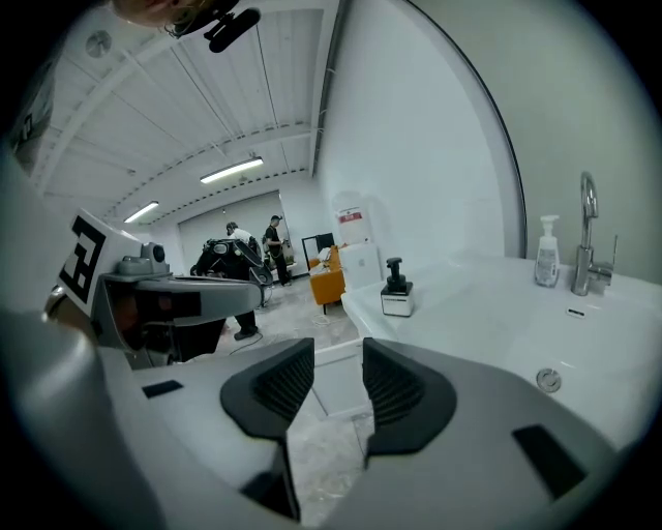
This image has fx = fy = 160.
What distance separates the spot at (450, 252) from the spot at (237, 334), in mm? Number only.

2379

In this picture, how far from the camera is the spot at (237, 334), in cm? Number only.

179.6

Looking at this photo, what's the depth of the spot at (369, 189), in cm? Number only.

126.5

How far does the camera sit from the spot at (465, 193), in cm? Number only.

46.4

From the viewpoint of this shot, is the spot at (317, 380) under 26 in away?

yes

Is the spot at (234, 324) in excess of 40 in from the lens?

yes

